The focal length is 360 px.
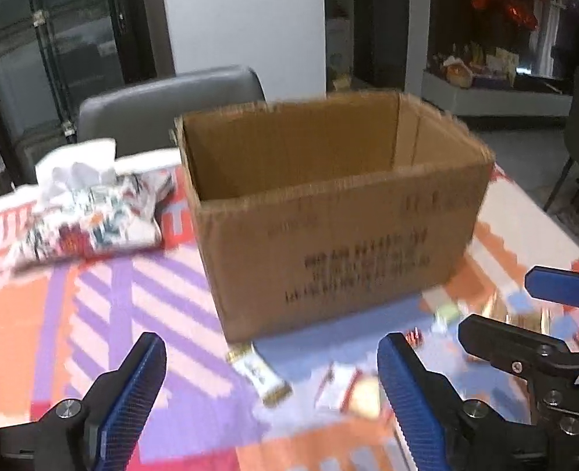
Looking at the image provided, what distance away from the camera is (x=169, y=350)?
297mm

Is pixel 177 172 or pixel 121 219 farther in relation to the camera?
pixel 177 172

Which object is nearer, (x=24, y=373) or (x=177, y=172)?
(x=24, y=373)

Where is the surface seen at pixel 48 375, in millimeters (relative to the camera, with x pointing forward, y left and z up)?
(267, 231, -133)

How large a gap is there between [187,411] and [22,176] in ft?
5.291

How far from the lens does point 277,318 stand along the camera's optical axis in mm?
287

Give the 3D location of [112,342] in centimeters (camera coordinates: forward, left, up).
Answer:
(30.1, 16.8, -10.2)

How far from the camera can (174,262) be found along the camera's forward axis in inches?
15.02

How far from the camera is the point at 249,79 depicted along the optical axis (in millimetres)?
640

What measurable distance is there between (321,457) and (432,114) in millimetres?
313

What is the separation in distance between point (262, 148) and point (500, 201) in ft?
1.156

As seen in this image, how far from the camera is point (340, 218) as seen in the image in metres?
0.233

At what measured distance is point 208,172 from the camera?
0.341 m

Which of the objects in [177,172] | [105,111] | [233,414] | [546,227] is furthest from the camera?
[105,111]

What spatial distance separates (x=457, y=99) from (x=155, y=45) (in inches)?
72.22

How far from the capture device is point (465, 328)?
5.46 inches

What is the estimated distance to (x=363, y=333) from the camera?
1.009 feet

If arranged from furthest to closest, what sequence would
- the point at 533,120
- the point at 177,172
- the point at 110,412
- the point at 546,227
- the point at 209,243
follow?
the point at 533,120, the point at 177,172, the point at 546,227, the point at 209,243, the point at 110,412

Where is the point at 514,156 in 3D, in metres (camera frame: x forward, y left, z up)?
(2.062, -1.540, 0.546)

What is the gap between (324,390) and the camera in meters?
0.265

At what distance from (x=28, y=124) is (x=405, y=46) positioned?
261.9 centimetres

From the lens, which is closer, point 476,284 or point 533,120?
point 476,284

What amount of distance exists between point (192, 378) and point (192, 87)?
1.777ft
